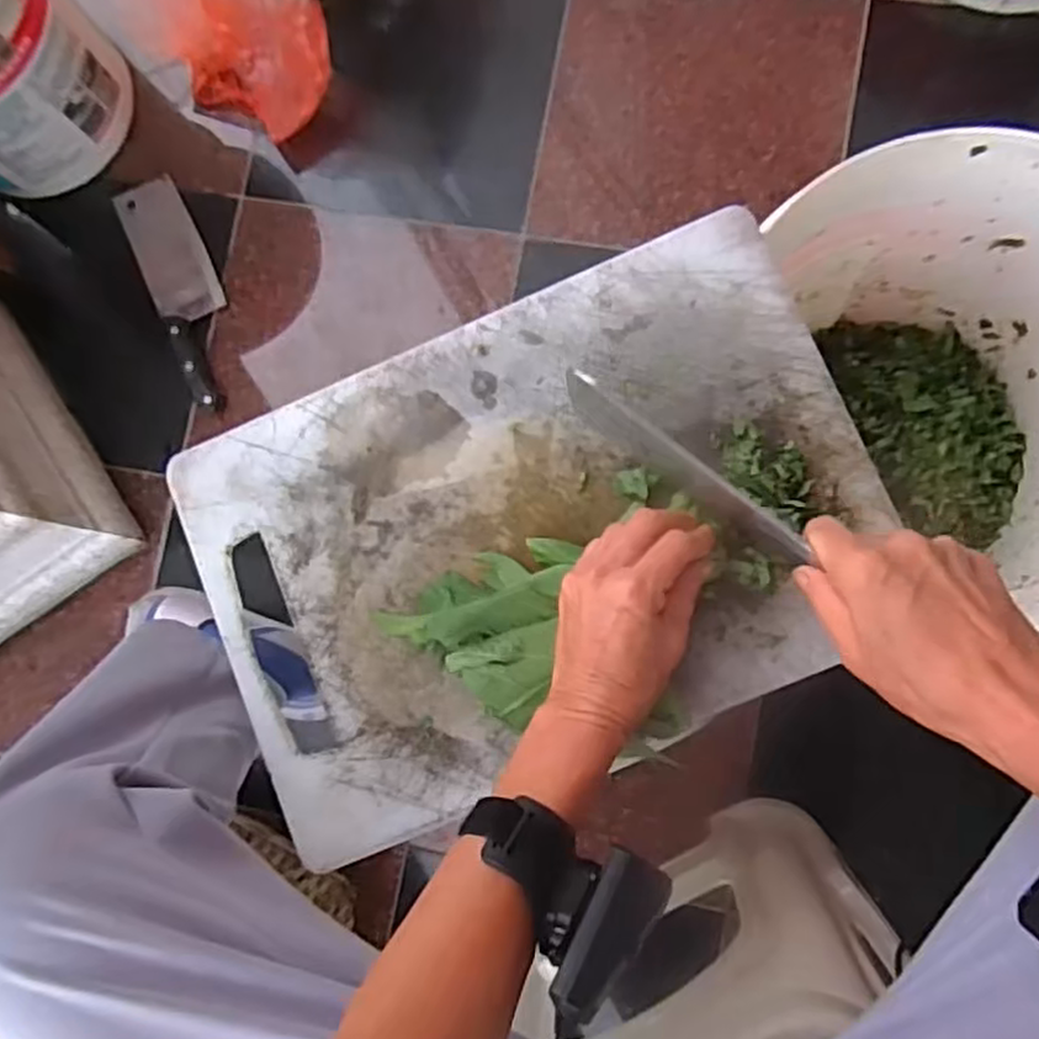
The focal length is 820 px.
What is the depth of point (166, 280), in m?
0.866
